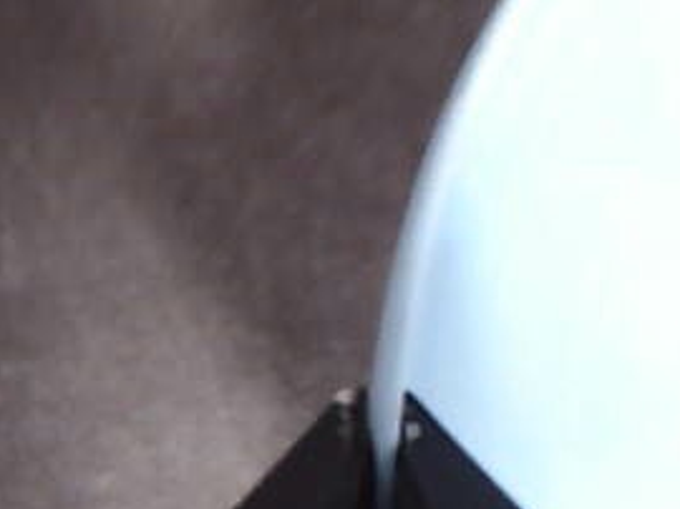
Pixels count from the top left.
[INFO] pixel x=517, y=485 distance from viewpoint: 158 millimetres.
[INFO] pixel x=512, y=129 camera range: 156 millimetres.
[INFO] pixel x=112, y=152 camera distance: 247 millimetres.
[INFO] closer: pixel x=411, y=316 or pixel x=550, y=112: Pixel x=411, y=316.
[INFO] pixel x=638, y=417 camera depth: 167 millimetres.
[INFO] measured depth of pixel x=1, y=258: 241 millimetres.
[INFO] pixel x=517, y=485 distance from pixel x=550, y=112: 52 millimetres.
